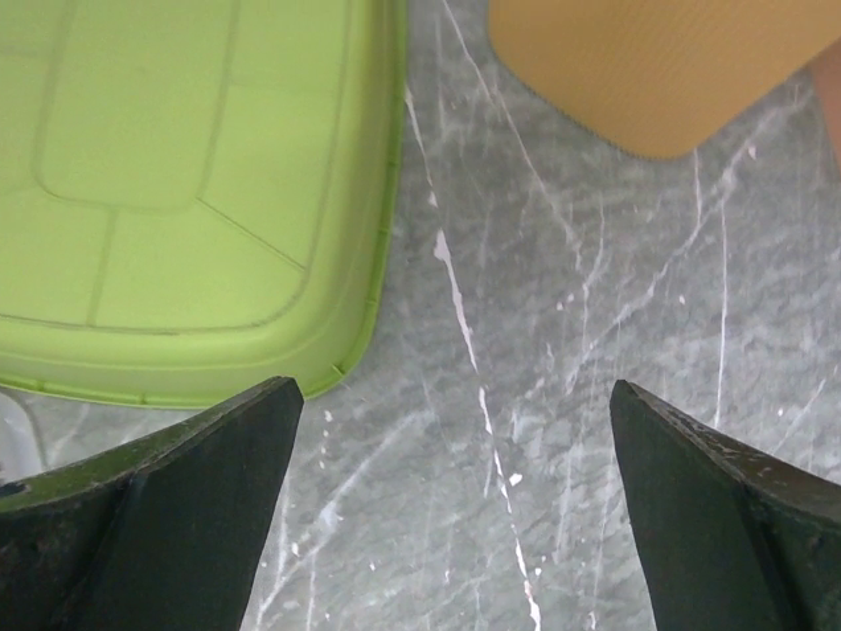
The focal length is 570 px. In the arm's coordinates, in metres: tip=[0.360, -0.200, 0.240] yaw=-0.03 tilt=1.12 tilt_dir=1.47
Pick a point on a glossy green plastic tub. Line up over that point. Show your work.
Glossy green plastic tub: pixel (160, 138)
Spot straight below the gripper: (415, 426)
Offset right in the picture ≈ -0.147 m
Offset up in the picture ≈ 0.147 m
Picture right, in the arm's axes = (cos(yaw), sin(yaw)) = (cos(-0.03), sin(-0.03)) = (1.000, -0.030)
Picture up, in the arm's axes = (-sin(yaw), cos(yaw)) = (0.030, 1.000)
Move = offset right * picture right + offset up * picture up = -0.147 * (1.000, -0.030) + 0.147 * (0.030, 1.000) = (-0.143, 0.151) m
Goal = tip + move = (0.360, -0.200) + (-0.143, 0.151) = (0.217, -0.049) m
Distance to move = sqrt((-0.143)^2 + 0.151^2) = 0.208 m
Lined up already (within 0.02 m)? 0.208 >= 0.02, so no
